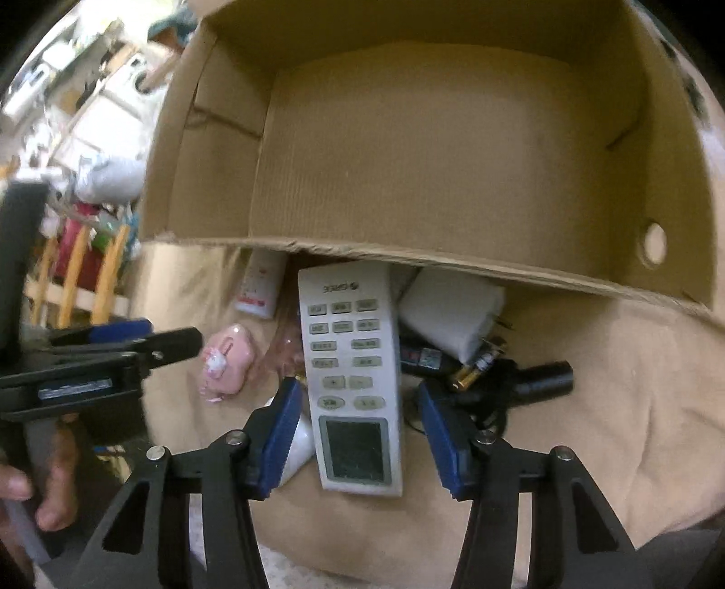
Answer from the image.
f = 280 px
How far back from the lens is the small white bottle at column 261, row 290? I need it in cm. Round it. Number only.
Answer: 18
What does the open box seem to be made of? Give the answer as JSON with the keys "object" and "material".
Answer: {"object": "open box", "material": "cardboard"}
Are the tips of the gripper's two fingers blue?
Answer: Yes, both are blue.
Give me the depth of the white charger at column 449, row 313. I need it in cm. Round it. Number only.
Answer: 13
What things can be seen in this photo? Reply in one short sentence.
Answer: There is an open box, a remote control, a pink item, white containers, a white block-like object, some black items, a gripper and part of a person's hand.
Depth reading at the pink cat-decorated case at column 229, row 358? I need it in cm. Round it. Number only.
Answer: 18
